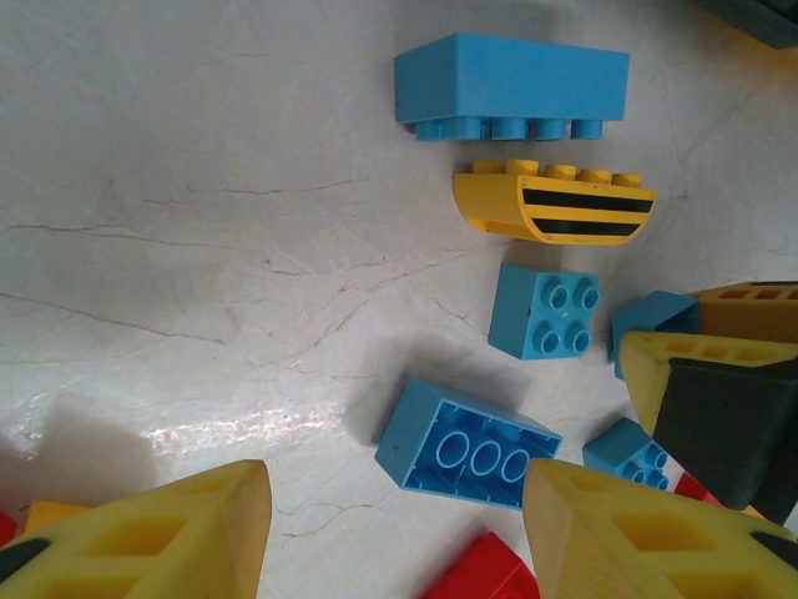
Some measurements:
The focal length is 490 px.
In the robot's wrist image, does the tool tip move up or down to aim at the long blue brick at (513,81)? Reply in plain English.
=> In this camera frame, the fingers aim at the long blue brick at (513,81) once they move up.
Need to know: does aligning with the long blue brick at (513,81) require a leftward move of the jaws? Yes or no?
=> No.
If the end effector travels 3in straight along where it's pointed, does it stop short of the overturned blue brick at (468,444)? Yes or no?
=> No.
To get my fingers lined up with the overturned blue brick at (468,444), which way and how far do I move sideways? Reply in plain English.
=> The sideways correction needed to align the end effector with the overturned blue brick at (468,444) is 1in to the right.
Give the along-axis distance from the fingertip plane to the long blue brick at (513,81). Reply in plain English.
=> The approach depth from the fingertips to the long blue brick at (513,81) is about 3in.
